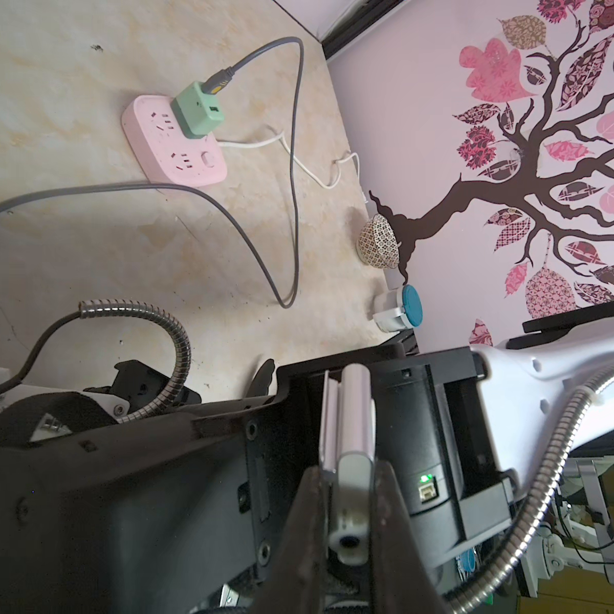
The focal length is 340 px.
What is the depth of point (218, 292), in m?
0.409
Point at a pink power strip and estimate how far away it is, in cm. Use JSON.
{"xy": [174, 158], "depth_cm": 36.9}
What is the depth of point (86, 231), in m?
0.307
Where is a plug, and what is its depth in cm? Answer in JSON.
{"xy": [198, 113], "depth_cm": 36.9}
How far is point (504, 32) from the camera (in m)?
0.721
